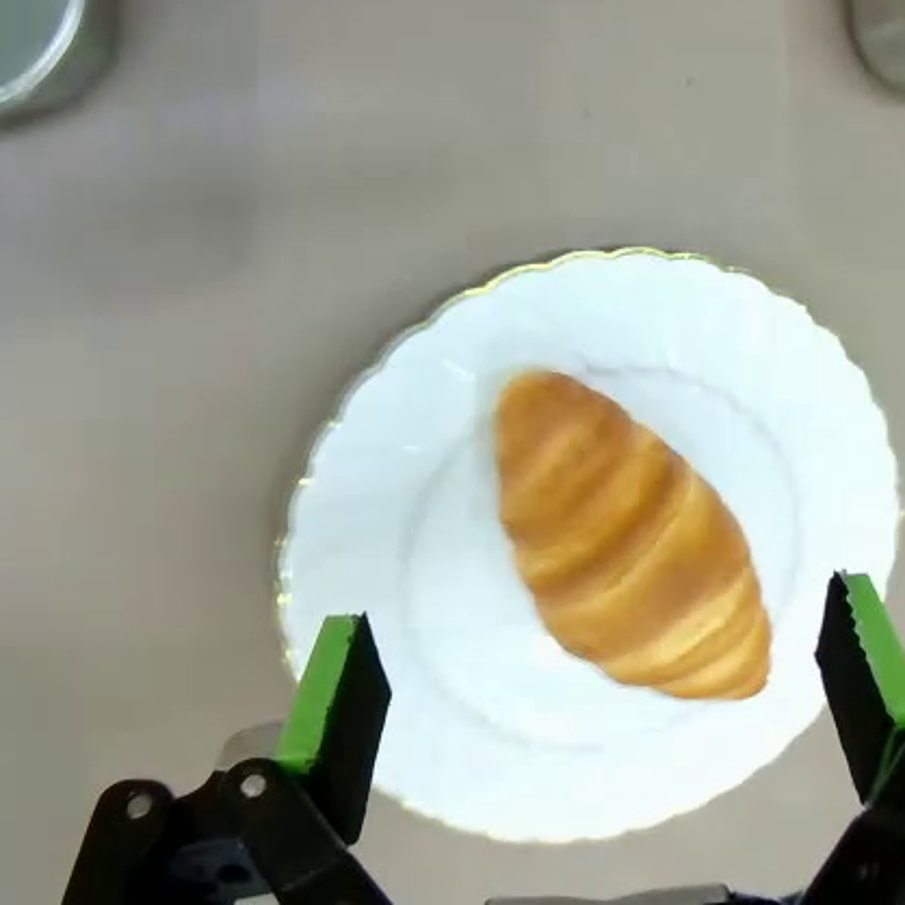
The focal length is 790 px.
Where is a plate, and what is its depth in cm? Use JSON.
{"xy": [514, 743], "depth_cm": 27.1}
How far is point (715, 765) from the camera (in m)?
0.291
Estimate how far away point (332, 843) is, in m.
0.080
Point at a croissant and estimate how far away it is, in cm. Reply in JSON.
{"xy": [633, 559], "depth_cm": 22.3}
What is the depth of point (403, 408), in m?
0.232
